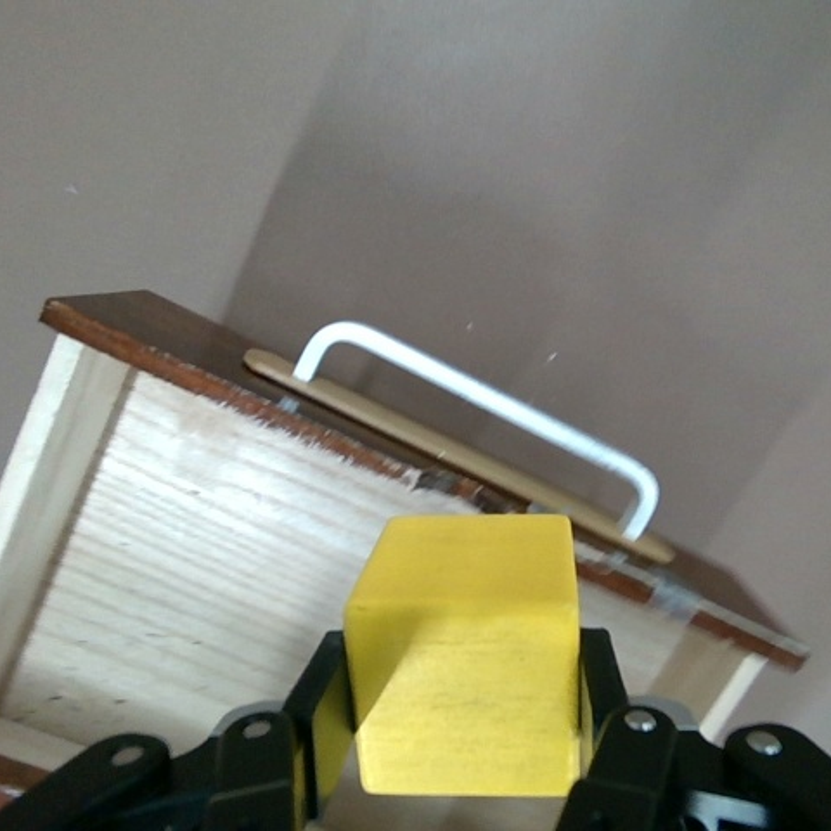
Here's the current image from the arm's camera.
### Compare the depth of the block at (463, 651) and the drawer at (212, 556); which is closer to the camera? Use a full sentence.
Comparing how far the block at (463, 651) and the drawer at (212, 556) are from the camera, the nearer is the block.

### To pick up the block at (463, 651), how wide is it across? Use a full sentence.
A gripper closing on the block at (463, 651) needs an opening of about 1.9 inches.

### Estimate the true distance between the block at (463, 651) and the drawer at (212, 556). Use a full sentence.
The straight-line distance between the block at (463, 651) and the drawer at (212, 556) is 8.8 inches.

